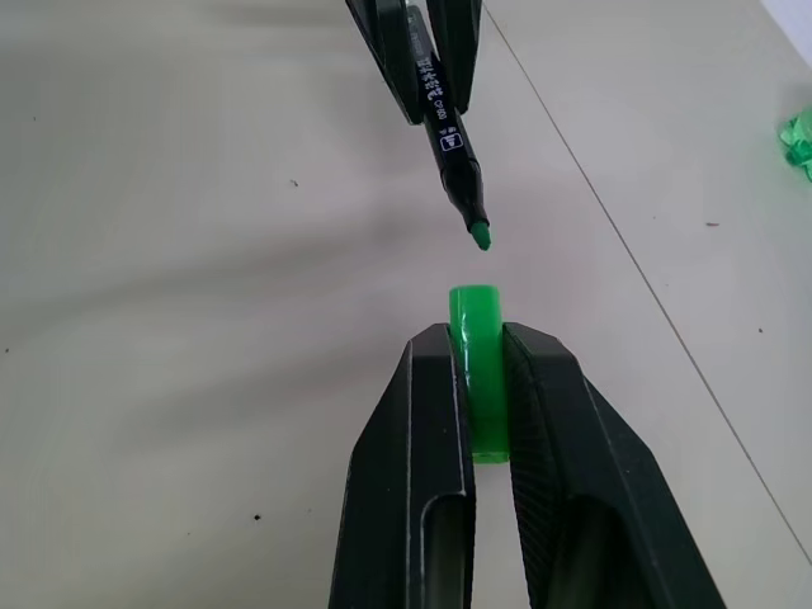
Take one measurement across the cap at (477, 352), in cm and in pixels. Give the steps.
Real size: about 3.3 cm
Edge pixels: (473, 286), (484, 463)
Size in the image = sqrt((484 - 473)^2 + (463 - 286)^2) = 177 px
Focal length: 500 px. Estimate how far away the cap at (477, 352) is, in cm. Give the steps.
Distance = focal length * real size / size in the image = 500 * 3.3 / 177 = 9.3 cm
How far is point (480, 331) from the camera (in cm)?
9.4
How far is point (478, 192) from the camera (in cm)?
13.8
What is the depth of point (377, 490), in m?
0.061
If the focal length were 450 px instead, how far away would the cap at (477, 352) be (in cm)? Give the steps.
Distance = focal length * real size / size in the image = 450 * 3.3 / 177 = 8.4 cm
